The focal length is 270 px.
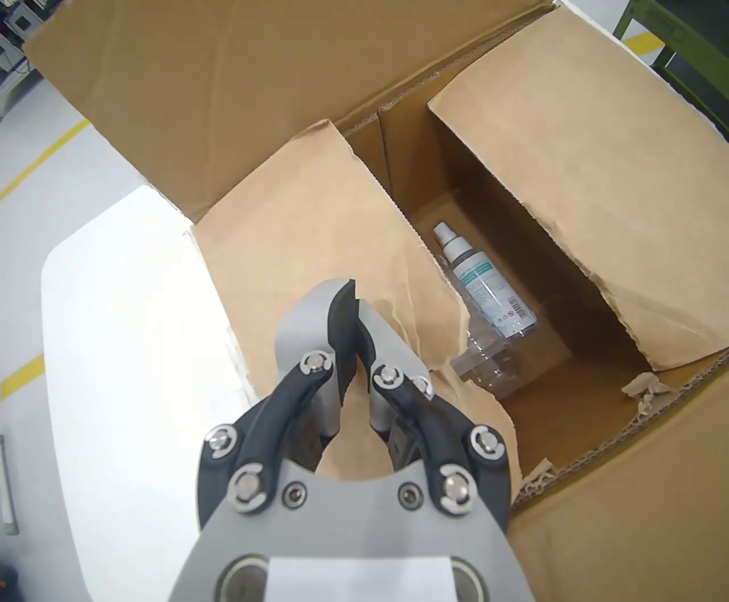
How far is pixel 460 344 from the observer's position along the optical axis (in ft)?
0.42

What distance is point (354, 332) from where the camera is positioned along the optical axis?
0.365 ft

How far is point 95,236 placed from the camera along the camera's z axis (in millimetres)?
433

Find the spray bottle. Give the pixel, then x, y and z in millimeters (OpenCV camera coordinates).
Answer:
(484, 283), at (126, -20, 260)

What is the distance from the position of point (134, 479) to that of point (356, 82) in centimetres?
48.8

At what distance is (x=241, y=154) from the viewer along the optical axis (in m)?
0.17

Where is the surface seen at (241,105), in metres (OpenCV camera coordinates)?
(-0.067, -0.118, 0.157)

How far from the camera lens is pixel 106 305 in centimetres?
39.6

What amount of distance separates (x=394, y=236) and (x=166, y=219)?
0.41 metres

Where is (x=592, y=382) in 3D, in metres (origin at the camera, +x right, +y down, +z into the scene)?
(0.166, 0.055, 0.180)

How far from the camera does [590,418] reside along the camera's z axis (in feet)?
0.47

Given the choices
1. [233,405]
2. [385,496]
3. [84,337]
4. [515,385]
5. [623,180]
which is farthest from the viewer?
[84,337]

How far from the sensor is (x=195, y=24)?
4.97 inches

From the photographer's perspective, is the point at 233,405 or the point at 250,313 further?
the point at 233,405

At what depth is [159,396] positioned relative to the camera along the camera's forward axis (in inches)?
13.52

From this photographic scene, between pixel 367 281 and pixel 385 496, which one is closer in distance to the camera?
pixel 385 496

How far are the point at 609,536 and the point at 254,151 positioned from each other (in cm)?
27.0

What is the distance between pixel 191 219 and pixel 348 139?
0.12 meters
